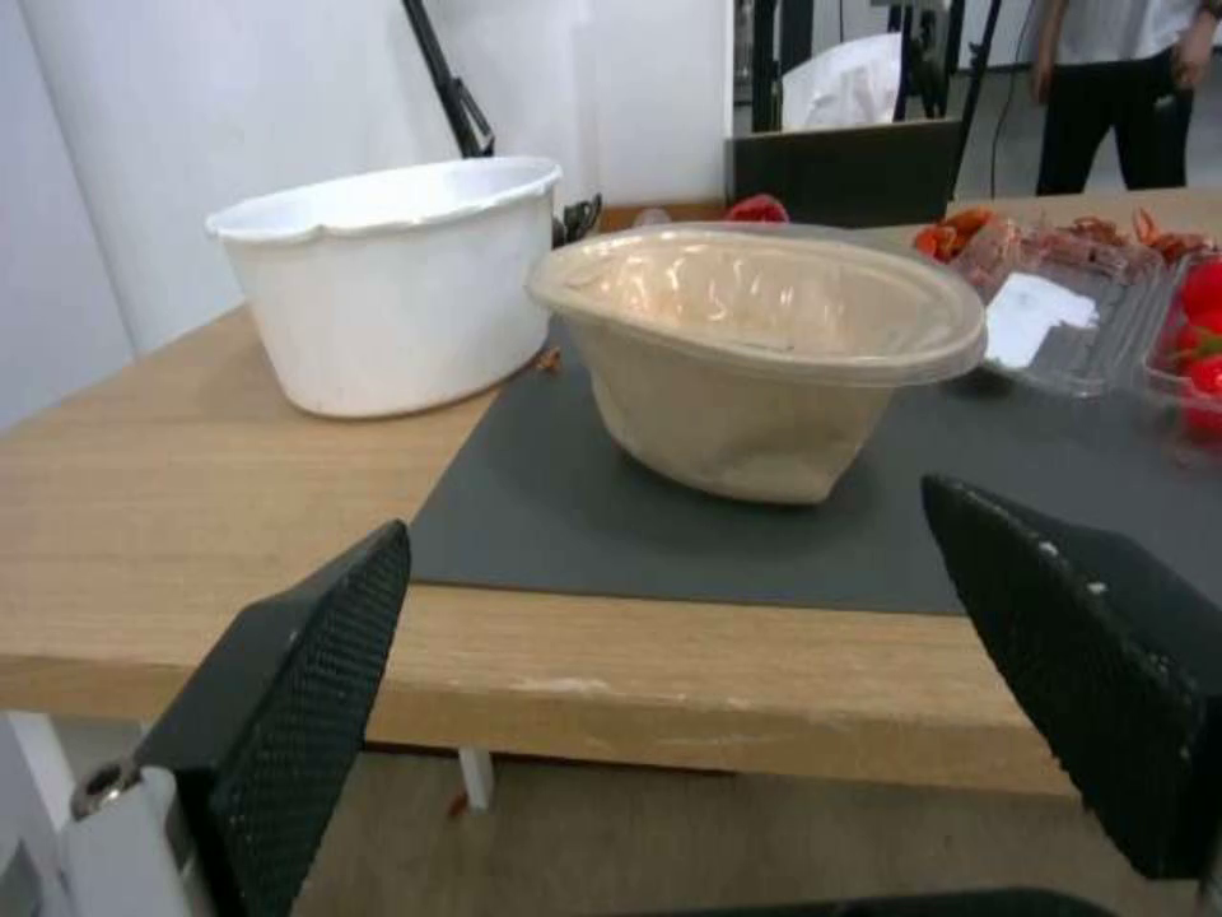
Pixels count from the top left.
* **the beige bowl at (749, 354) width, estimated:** 14.4 centimetres
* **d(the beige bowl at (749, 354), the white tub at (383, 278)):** 21.6 centimetres
